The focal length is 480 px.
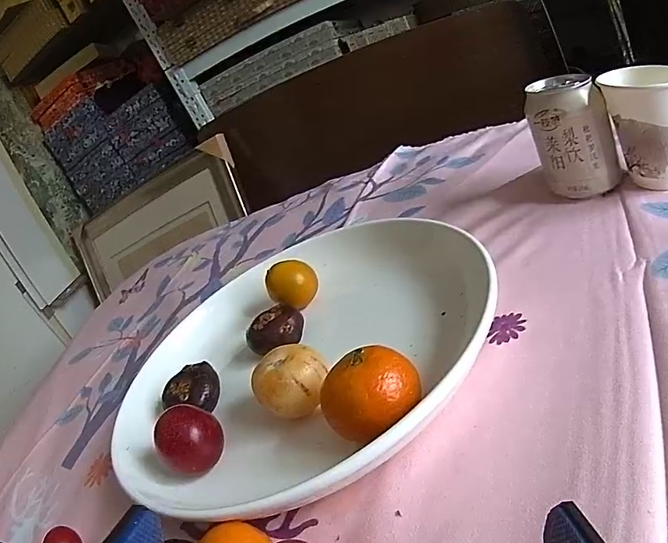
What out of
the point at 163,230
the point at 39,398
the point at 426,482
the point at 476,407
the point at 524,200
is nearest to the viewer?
the point at 426,482

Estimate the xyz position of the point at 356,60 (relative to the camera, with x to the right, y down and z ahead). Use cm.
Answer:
(4.9, -51.8, 108.7)

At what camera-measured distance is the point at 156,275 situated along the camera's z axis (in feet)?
2.15

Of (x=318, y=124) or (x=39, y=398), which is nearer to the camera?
(x=39, y=398)

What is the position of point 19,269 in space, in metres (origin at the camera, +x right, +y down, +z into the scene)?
(-1.004, -0.060, 1.310)

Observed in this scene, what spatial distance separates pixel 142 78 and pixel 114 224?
505 millimetres

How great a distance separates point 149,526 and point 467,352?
14.3 centimetres

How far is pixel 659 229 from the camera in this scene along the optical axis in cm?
25.5

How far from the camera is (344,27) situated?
1.17 meters

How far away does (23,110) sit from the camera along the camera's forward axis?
1.40m

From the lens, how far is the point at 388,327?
0.29m

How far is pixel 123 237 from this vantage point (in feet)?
4.60

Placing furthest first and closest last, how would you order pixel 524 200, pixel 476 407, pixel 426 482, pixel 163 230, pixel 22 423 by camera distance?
pixel 163 230
pixel 22 423
pixel 524 200
pixel 476 407
pixel 426 482

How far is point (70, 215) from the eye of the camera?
1526mm

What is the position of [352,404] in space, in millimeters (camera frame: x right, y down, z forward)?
(8, 56, 196)

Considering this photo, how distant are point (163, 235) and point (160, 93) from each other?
436 millimetres

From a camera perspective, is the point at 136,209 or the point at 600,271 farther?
the point at 136,209

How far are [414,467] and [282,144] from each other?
3.686 ft

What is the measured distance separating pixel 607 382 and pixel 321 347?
17.9cm

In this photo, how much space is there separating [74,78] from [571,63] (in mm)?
1454

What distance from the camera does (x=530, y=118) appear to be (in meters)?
0.33

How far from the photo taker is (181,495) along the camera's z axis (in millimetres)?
222
